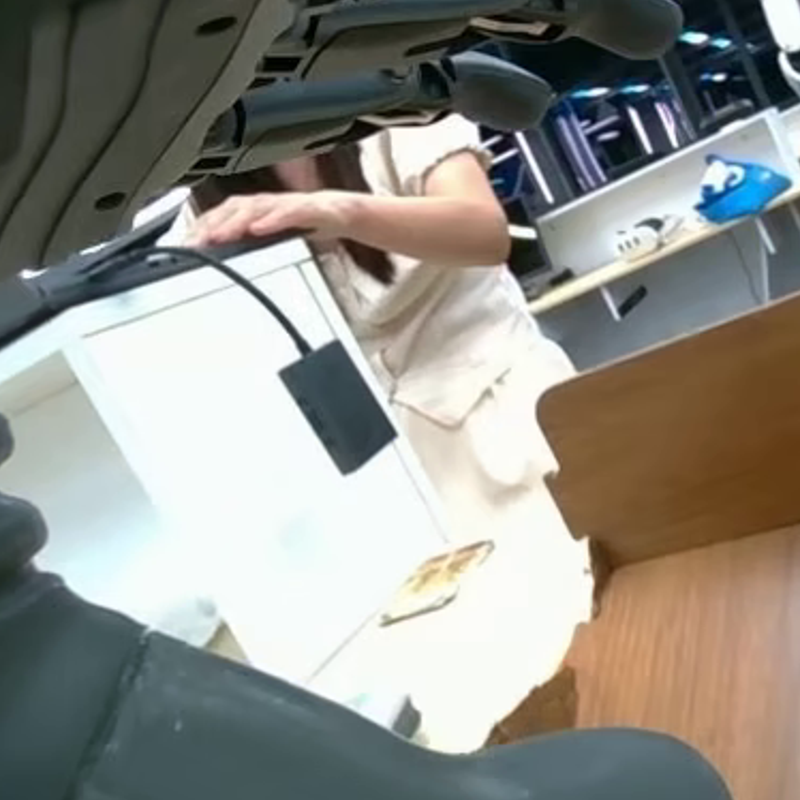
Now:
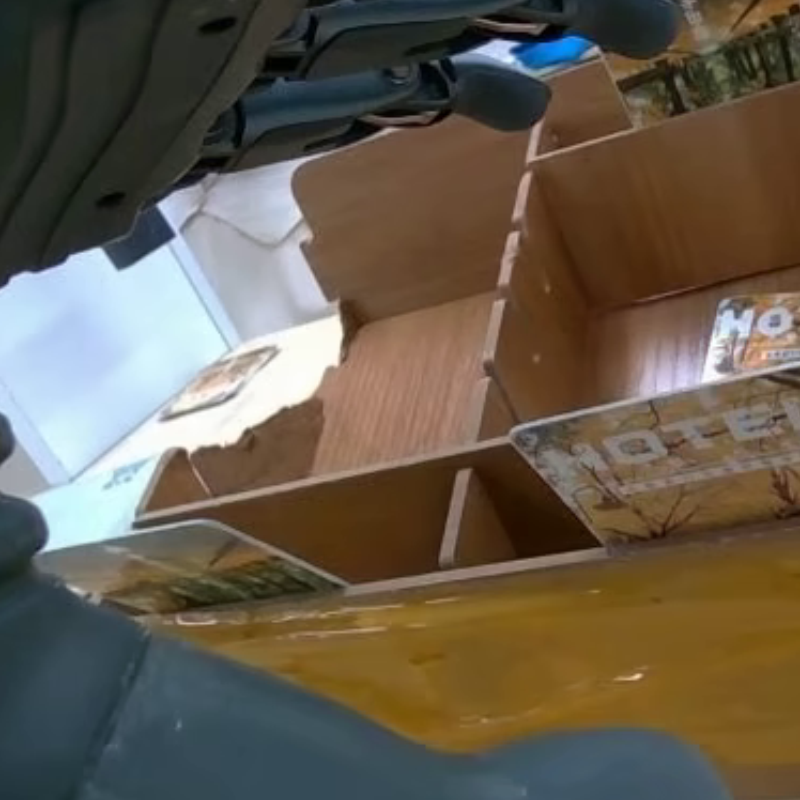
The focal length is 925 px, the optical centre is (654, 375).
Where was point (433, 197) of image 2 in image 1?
[700, 422]
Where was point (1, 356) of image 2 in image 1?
[231, 566]
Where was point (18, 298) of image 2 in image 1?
[249, 505]
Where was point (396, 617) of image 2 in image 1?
out of view
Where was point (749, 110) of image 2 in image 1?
out of view
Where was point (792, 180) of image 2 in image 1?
out of view
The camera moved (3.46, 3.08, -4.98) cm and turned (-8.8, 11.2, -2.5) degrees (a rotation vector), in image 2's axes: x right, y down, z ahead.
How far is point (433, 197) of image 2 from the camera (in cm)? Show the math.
Same point in image 1: (700, 422)
Lens distortion: small
With the camera's turn undone = (700, 422) rotated by (8.8, -11.2, 2.5) degrees = (519, 277)
Disparity in x = 519 - 433 = 86 px
Pixels from centre = 519 - 654 = -135 px
Depth = (focal length * move right - pixels from centre * move ahead) / disparity = (925 * 3.46 - (-135) * (-4.98)) / 86 = (3200.5 - 672.3) / 86 = 2528.2 / 86 = 29.4 cm
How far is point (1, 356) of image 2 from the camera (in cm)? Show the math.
Same point in image 1: (231, 566)
Lens distortion: too large to triangulate
Depth: about 53.2 cm
